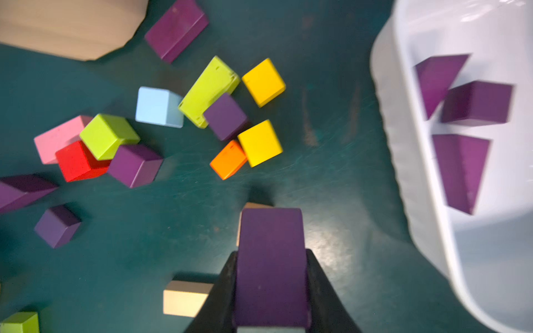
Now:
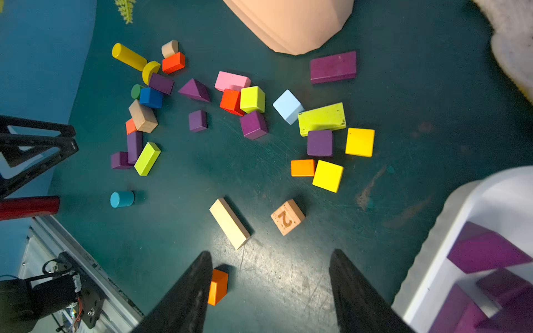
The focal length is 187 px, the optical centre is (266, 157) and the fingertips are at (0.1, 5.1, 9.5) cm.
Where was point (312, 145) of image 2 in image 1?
[219, 125]
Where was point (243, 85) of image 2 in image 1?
[81, 129]
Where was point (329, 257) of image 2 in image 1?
[326, 220]
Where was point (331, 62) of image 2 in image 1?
[169, 22]
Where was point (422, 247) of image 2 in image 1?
[387, 130]
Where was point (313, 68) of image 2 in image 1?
[154, 43]
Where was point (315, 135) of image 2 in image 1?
[214, 112]
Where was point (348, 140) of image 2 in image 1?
[251, 90]
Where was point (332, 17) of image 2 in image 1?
out of view
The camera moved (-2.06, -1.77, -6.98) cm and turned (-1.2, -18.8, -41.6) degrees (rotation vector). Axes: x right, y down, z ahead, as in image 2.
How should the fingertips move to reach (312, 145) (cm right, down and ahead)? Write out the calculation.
In image 1: (219, 125)
Lens distortion: small
Without the rotation = (219, 125) rotated by (1.2, 18.8, 41.6) degrees = (310, 120)
Disparity in y = 120 - 145 = -25 px
Pixels from centre = 120 - 157 = -37 px
Depth = (focal length * move down - pixels from centre * move ahead) / disparity = (187 * (-1.77) - (-37) * (-6.98)) / (-25) = (-330.99 - 258.26) / (-25) = -589.25 / (-25) = 23.6 cm
Right of the camera = (x - centre x) * depth / focal length = (312 - 266) * 23.6 / 187 = 5.8 cm
Down from the camera = (y - centre y) * depth / focal length = (145 - 157) * 23.6 / 187 = -1.5 cm
From the fingertips = (right, down, depth) - fingertips = (5.8, -1.5, 23.6) - (0.1, 5.1, 9.5) = (5.7, -6.6, 14.1) cm
Is that point where the fingertips would close? no
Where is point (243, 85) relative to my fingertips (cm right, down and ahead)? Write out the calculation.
In image 1: (81, 129)
Lens distortion: small, but non-square pixels can throw off triangulation
Depth by eye ≈ 30.6 cm
Right of the camera ≈ -3.7 cm
Down from the camera ≈ -11.0 cm
From the fingertips = (right, down, depth) - fingertips = (-3.7, -11.0, 30.6) - (0.1, 5.1, 9.5) = (-3.8, -16.1, 21.1) cm
Is that point where the fingertips would close? no
